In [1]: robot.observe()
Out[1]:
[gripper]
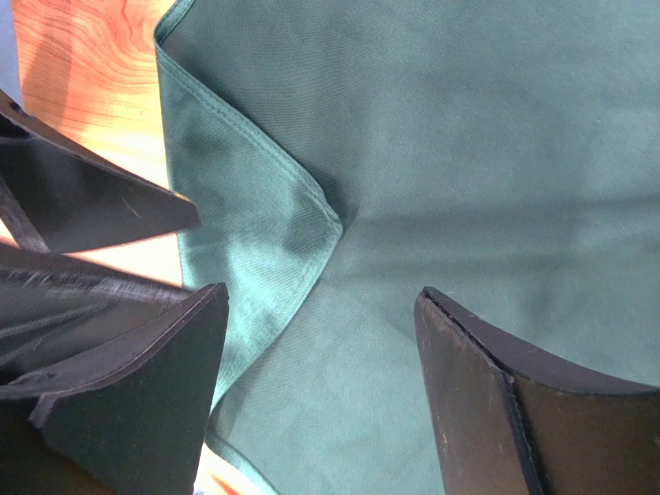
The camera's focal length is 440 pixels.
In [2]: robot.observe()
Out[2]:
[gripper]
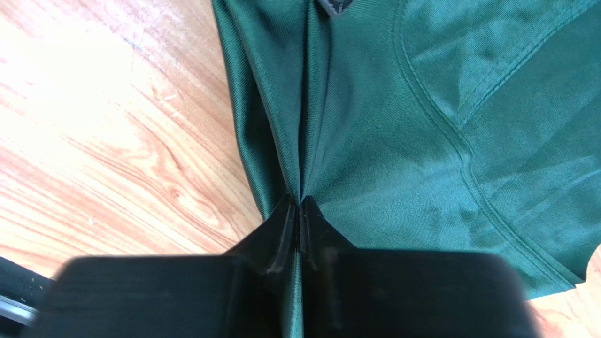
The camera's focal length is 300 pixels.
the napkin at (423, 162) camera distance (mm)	174
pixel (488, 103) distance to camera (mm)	175
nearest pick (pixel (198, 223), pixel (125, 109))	pixel (125, 109)
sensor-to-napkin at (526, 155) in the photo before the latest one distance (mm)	177
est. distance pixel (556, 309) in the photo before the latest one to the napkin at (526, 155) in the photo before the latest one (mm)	63
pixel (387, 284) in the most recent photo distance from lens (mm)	32
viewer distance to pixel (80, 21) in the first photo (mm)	265
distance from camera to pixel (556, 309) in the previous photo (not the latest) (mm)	178
